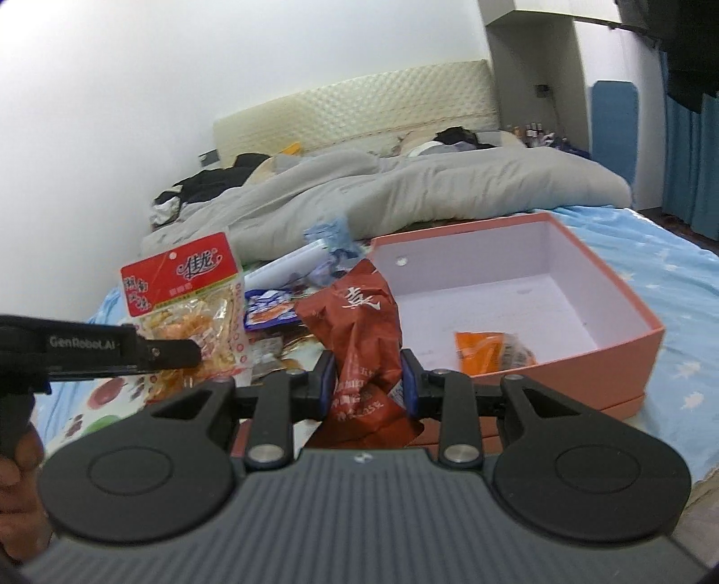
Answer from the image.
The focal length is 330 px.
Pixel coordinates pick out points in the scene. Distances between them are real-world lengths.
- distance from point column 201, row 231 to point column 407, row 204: 0.592 m
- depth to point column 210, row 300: 0.236 m
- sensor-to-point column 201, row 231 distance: 0.892 m
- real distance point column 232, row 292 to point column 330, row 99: 1.886 m
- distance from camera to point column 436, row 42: 1.659 m
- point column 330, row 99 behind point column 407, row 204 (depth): 0.970 m
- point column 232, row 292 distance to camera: 0.244 m
